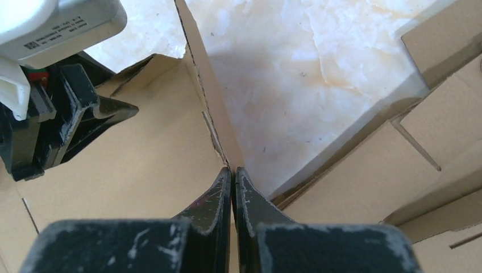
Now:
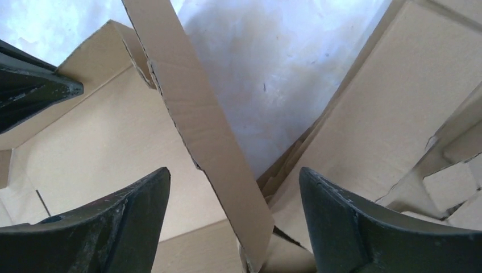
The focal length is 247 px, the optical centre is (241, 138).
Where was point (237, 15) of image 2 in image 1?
[256, 85]
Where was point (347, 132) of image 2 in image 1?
[323, 207]
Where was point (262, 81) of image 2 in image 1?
[263, 143]
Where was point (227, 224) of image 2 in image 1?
hidden
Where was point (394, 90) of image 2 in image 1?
[363, 185]
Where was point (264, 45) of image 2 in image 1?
[272, 116]
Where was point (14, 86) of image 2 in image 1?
moved
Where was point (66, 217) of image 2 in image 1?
on the gripper
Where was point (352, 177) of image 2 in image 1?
hidden
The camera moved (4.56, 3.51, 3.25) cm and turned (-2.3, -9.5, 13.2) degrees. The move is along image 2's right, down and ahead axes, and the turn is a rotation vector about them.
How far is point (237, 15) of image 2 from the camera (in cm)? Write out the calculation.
In image 1: (256, 85)
Lens distortion: small
Without the rotation = (256, 85) rotated by (2.3, 9.5, -13.2) degrees = (284, 67)
Parallax in y = 67 - 15 = 52 px
Pixels from centre = 67 - 138 = -71 px
Depth = (focal length * move down - pixels from centre * move ahead) / parallax = (247 * 3.51 - (-71) * 3.25) / 52 = (866.97 - (-230.75)) / 52 = 1097.72 / 52 = 21.1 cm
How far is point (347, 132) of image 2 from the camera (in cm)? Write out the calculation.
In image 1: (323, 207)
Lens distortion: small
Without the rotation = (323, 207) rotated by (2.3, 9.5, -13.2) degrees = (384, 175)
Parallax in y = 175 - 132 = 43 px
Pixels from centre = 175 - 138 = 37 px
Depth = (focal length * move down - pixels from centre * move ahead) / parallax = (247 * 3.51 - 37 * 3.25) / 43 = (866.97 - 120.25) / 43 = 746.72 / 43 = 17.4 cm
